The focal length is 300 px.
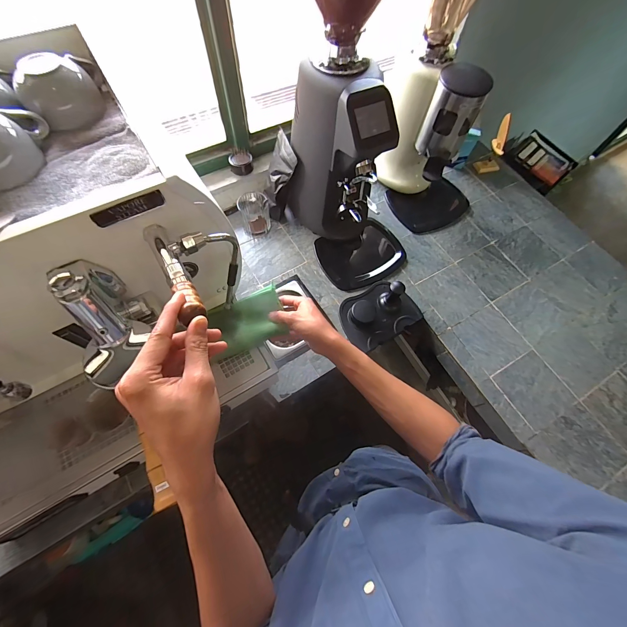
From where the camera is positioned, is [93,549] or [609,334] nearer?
[609,334]

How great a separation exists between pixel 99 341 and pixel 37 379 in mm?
191

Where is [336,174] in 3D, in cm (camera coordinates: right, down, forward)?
(5.3, -31.9, 68.1)

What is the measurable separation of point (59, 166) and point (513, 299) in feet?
3.195

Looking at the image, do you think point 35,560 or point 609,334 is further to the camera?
point 35,560

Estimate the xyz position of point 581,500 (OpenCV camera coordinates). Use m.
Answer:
(0.250, 0.174, 0.276)

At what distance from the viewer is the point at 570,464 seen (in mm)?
639

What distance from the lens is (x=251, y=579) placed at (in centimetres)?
32.0

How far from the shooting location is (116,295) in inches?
16.60

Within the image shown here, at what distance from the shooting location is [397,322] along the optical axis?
0.773 meters

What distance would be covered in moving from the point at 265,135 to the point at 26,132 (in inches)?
23.76

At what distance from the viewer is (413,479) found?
52.1 centimetres

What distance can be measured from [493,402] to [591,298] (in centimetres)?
43.0

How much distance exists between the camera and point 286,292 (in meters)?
0.784

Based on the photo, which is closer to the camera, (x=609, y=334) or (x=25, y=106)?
(x=25, y=106)

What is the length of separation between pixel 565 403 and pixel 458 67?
2.613 ft

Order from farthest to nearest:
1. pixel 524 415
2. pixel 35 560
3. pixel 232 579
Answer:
pixel 35 560
pixel 524 415
pixel 232 579

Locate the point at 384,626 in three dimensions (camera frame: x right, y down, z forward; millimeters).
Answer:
(62, 270, 256)

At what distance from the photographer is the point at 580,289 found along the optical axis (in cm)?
82.7

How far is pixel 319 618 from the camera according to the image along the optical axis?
0.295 metres

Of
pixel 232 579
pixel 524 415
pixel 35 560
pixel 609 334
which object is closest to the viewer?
pixel 232 579

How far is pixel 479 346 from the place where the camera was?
748 millimetres

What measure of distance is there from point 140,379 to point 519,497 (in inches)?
15.76
